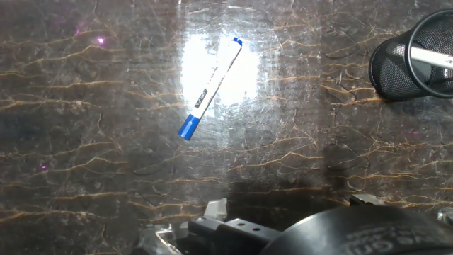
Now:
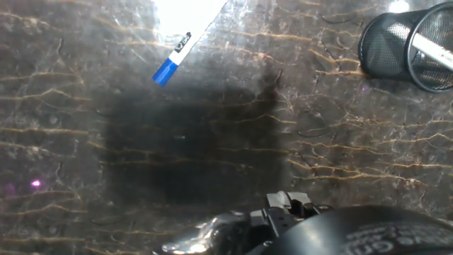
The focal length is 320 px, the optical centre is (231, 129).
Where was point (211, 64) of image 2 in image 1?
[229, 113]
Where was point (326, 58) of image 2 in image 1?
[339, 90]
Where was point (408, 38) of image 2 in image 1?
[405, 51]
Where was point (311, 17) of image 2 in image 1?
[314, 57]
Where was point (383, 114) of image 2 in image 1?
[415, 136]
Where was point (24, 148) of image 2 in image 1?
[74, 214]
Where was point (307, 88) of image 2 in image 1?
[327, 122]
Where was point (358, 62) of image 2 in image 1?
[373, 89]
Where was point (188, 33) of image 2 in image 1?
[205, 90]
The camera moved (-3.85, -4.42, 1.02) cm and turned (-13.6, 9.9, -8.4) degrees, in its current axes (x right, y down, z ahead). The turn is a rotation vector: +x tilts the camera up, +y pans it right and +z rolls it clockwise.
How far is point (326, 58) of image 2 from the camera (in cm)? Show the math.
Match in image 1: (339, 90)
Lens distortion: small
With the camera's turn undone = (339, 90) rotated by (13.6, -9.9, 8.4) degrees = (294, 26)
Shift in x = 294 - 326 = -32 px
Pixels from centre = 294 - 231 = 63 px
Depth = (focal length * move right - pixels from centre * move ahead) / shift = (320 * (-3.85) - 63 * 1.02) / (-32) = (-1232 - 64.26) / (-32) = -1296.26 / (-32) = 40.5 cm
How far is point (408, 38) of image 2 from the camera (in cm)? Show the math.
Match in image 1: (405, 51)
Lens distortion: small
With the camera's turn undone = (405, 51) rotated by (13.6, -9.9, 8.4) degrees = (364, -2)
Shift in x = 364 - 408 = -44 px
Pixels from centre = 364 - 231 = 133 px
Depth = (focal length * move right - pixels from centre * move ahead) / shift = (320 * (-3.85) - 133 * 1.02) / (-44) = (-1232 - 135.66) / (-44) = -1367.66 / (-44) = 31.1 cm
